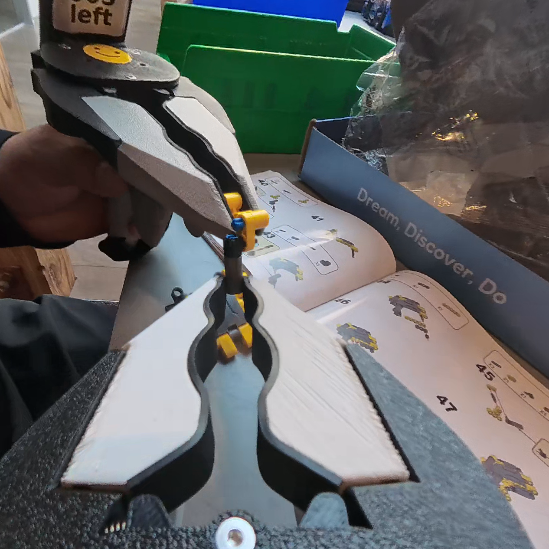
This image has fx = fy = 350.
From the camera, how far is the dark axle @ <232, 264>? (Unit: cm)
13.9 cm
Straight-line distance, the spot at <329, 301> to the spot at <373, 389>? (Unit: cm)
18.7 cm
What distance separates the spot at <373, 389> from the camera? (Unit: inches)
3.3 in
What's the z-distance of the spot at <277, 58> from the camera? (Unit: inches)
14.6 in
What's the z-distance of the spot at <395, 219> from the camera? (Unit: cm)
32.0 cm
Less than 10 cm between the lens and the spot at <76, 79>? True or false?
False
